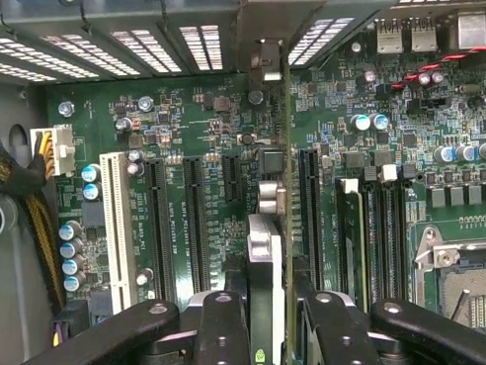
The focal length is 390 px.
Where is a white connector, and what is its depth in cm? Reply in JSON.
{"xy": [115, 179], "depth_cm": 19.5}
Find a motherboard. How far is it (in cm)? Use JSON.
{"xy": [420, 198], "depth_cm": 21.6}
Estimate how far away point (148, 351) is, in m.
0.087
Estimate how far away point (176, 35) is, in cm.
12.3
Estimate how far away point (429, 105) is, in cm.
20.3
